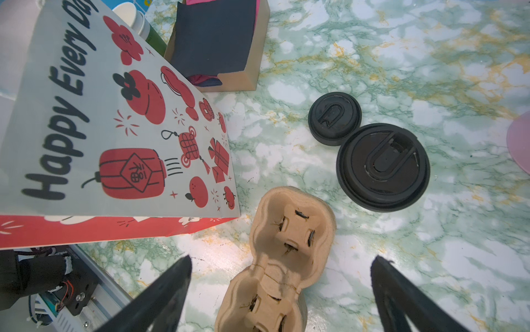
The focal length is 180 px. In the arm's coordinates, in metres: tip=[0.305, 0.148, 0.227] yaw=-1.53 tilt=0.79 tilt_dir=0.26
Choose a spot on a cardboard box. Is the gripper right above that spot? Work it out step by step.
Cardboard box: at (240, 81)
Going straight down, the gripper lands at: (303, 241)
Gap right in the image ≈ -0.116 m
Gap up in the image ≈ 0.276 m
Image right, in the arm's axes = (cos(yaw), sin(yaw)) = (cos(-1.53), sin(-1.53)) = (0.041, -0.999)
Image up, in the arm's axes = (-sin(yaw), cos(yaw)) = (0.999, 0.041)
Move = gap right * image right + gap up * image up = -0.116 * (0.041, -0.999) + 0.276 * (0.999, 0.041) = (0.271, 0.127) m
Target = tip + move = (0.305, 0.148) + (0.271, 0.127) = (0.576, 0.275) m
Distance to move = sqrt(0.271^2 + 0.127^2) = 0.299 m
Lined up (within 0.02 m)? 0.299 >= 0.02, so no
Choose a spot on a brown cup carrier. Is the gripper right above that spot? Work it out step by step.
Brown cup carrier: at (293, 225)
Going straight down, the gripper lands at: (303, 241)
Gap right in the image ≈ -0.013 m
Gap up in the image ≈ 0.021 m
Image right, in the arm's axes = (cos(yaw), sin(yaw)) = (cos(-1.53), sin(-1.53)) = (0.041, -0.999)
Image up, in the arm's axes = (-sin(yaw), cos(yaw)) = (0.999, 0.041)
Move = gap right * image right + gap up * image up = -0.013 * (0.041, -0.999) + 0.021 * (0.999, 0.041) = (0.020, 0.014) m
Target = tip + move = (0.305, 0.148) + (0.020, 0.014) = (0.325, 0.162) m
Distance to move = sqrt(0.020^2 + 0.014^2) = 0.024 m
Lined up (within 0.02 m)? 0.024 >= 0.02, so no
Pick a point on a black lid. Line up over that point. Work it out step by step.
Black lid: at (383, 167)
Going straight down, the gripper lands at: (303, 241)
Gap right in the image ≈ 0.087 m
Gap up in the image ≈ 0.072 m
Image right, in the arm's axes = (cos(yaw), sin(yaw)) = (cos(-1.53), sin(-1.53)) = (0.041, -0.999)
Image up, in the arm's axes = (-sin(yaw), cos(yaw)) = (0.999, 0.041)
Move = gap right * image right + gap up * image up = 0.087 * (0.041, -0.999) + 0.072 * (0.999, 0.041) = (0.075, -0.084) m
Target = tip + move = (0.305, 0.148) + (0.075, -0.084) = (0.380, 0.064) m
Distance to move = sqrt(0.075^2 + (-0.084)^2) = 0.113 m
Lined up already (within 0.02 m)? 0.113 >= 0.02, so no
